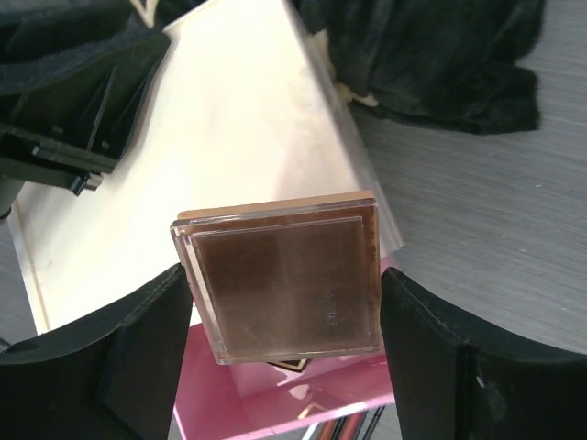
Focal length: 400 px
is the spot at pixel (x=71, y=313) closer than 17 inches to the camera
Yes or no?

yes

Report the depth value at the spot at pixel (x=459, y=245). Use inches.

Estimated at 15.9 inches.

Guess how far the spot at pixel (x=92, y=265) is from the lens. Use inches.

9.8 inches or so.

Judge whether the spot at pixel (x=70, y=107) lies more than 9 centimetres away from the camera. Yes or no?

yes

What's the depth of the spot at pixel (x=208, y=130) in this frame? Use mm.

Somewhere near 228 millimetres.

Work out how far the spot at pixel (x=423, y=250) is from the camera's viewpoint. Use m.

The camera is 0.414 metres from the spot at pixel (x=423, y=250).

